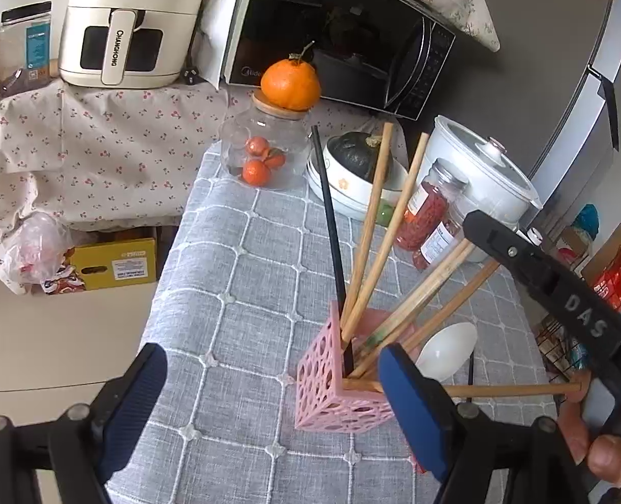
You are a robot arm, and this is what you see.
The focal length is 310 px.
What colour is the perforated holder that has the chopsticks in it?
The perforated holder is pink.
Give the depth of the grey tablecloth at column 234, row 271 relative to the camera. Measure in cm.
about 33.1 cm
The spot at pixel column 109, row 223 — depth in cm?
about 48.3 cm
I'm wondering how far the grey tablecloth at column 234, row 271 is from the spot at pixel column 309, row 105. Measure in cm.
about 24.0 cm
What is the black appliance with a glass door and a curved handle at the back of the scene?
It is a microwave oven.
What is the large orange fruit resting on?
It is resting on the lid of a clear jar.
